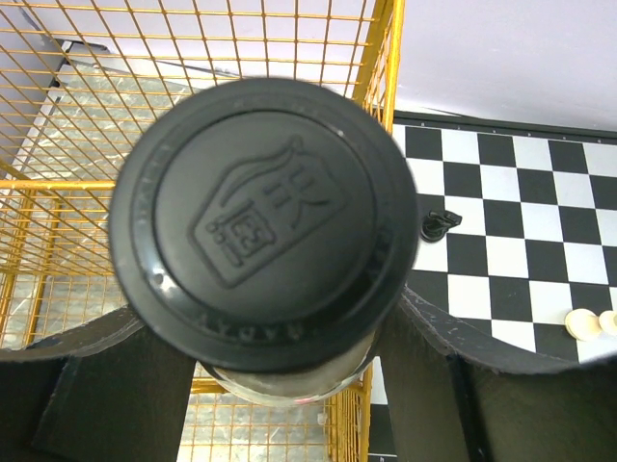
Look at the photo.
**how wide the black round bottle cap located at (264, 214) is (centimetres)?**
5.6 cm

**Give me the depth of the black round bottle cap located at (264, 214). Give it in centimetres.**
6.9 cm

